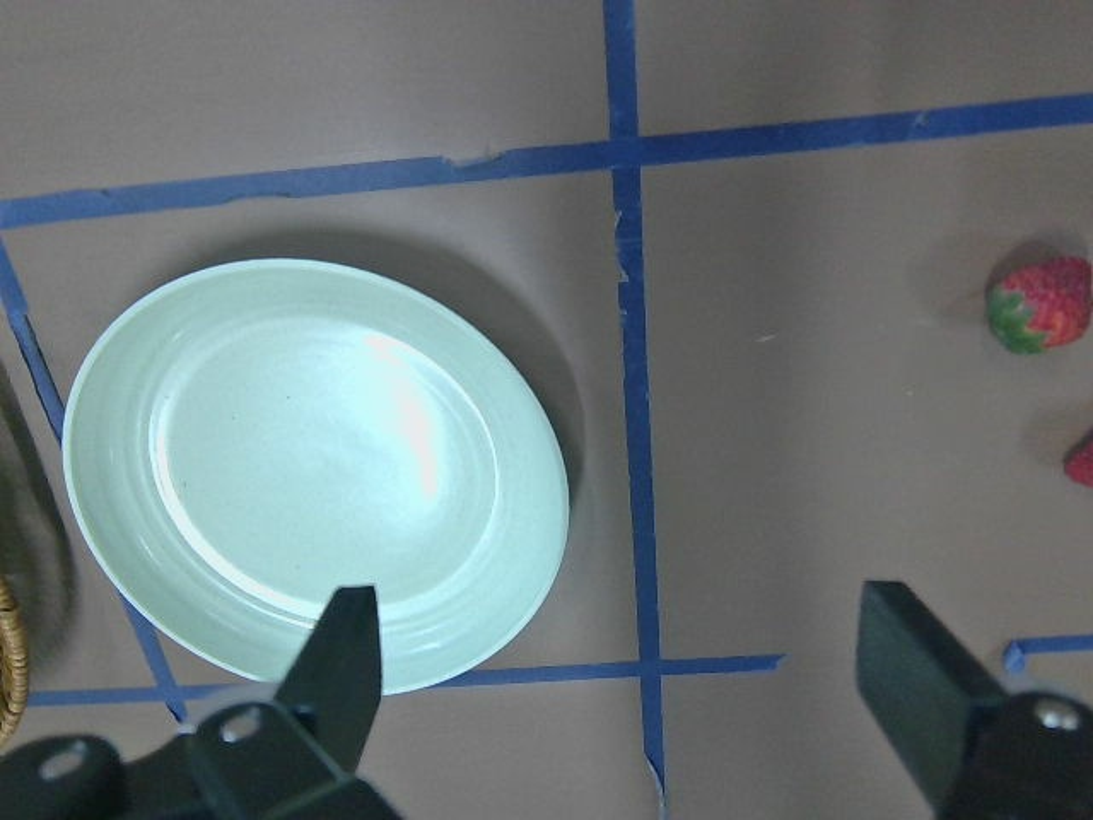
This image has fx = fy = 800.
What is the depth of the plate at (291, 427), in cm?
30.5
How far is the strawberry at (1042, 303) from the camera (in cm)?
27.3
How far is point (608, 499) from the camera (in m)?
0.34
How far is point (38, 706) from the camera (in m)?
0.40
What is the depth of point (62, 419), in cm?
32.7
